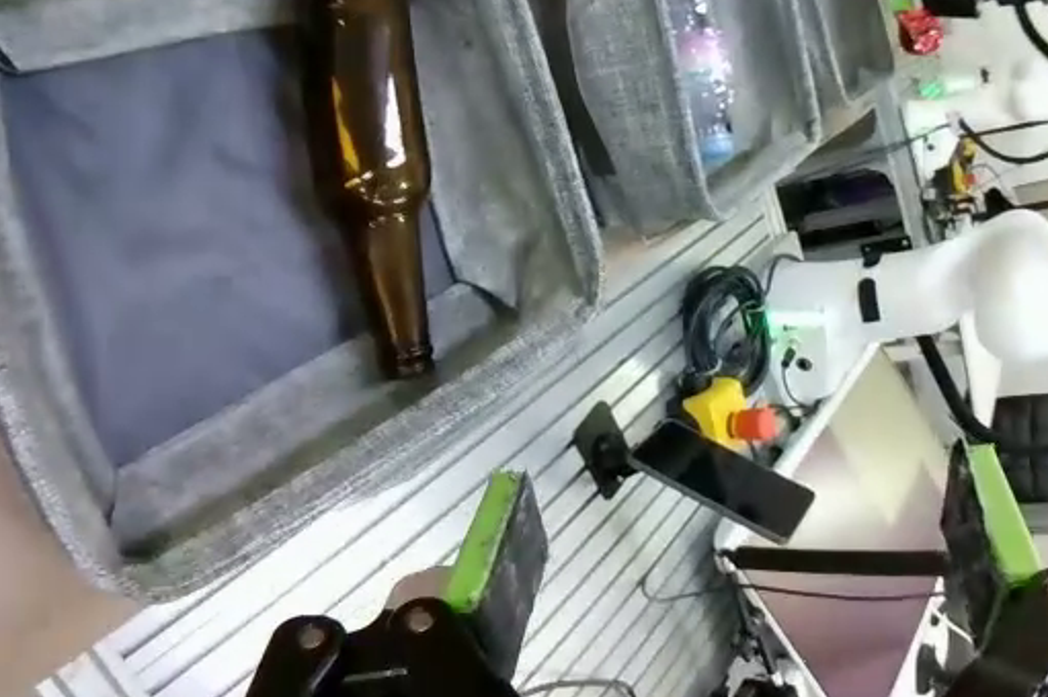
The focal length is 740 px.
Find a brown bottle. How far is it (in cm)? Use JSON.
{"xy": [353, 11], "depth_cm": 31.1}
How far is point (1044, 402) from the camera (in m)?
2.546
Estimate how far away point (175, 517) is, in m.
0.247
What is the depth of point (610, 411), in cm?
71.6
